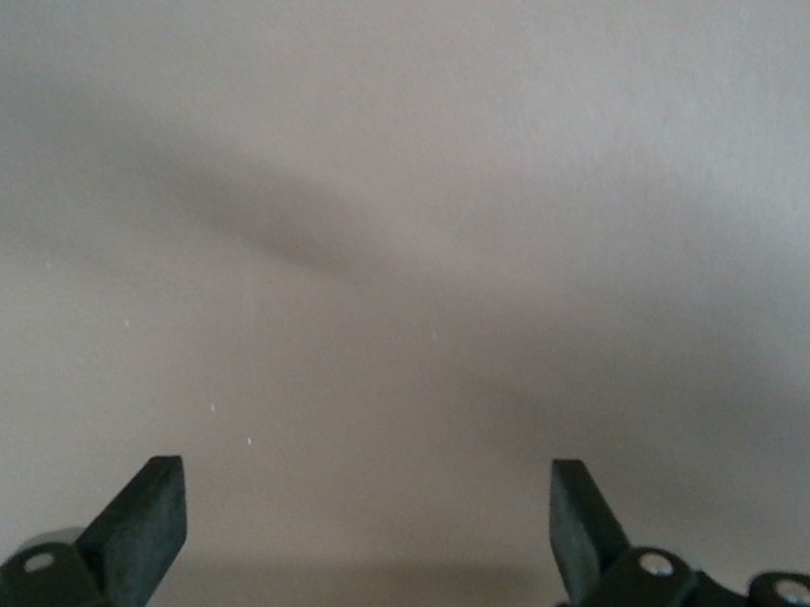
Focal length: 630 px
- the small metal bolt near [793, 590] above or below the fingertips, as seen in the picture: below
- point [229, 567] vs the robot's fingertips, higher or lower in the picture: lower
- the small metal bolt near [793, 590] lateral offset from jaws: 7.1 centimetres right
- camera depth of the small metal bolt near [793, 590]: 9.7 centimetres
